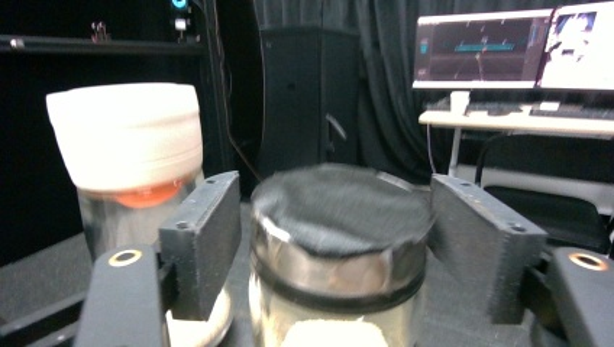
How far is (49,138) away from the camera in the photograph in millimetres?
988

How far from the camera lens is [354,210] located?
2.98 inches

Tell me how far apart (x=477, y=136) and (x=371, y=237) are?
6.313ft

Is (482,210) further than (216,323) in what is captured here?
No

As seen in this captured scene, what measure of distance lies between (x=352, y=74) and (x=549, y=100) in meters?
1.045

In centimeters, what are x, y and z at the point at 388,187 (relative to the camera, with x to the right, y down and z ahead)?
(2.3, 0.4, 8.8)

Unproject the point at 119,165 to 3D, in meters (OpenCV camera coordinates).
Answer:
(-0.071, -0.003, 0.119)

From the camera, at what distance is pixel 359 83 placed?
2143mm

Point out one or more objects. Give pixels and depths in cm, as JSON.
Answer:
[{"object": "white-lidded jar", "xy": [126, 136], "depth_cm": 11.6}, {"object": "black-lidded jar", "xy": [341, 210], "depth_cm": 7.5}]

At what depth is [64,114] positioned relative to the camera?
4.47 inches

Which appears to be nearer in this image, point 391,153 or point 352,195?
point 352,195

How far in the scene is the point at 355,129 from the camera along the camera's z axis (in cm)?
211.6

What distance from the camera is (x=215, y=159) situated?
1.592m

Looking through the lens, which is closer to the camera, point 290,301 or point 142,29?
point 290,301

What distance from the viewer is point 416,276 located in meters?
0.071

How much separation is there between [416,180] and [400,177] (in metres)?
0.109

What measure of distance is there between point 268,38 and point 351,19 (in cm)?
77.0

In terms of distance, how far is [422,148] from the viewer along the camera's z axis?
2096 millimetres
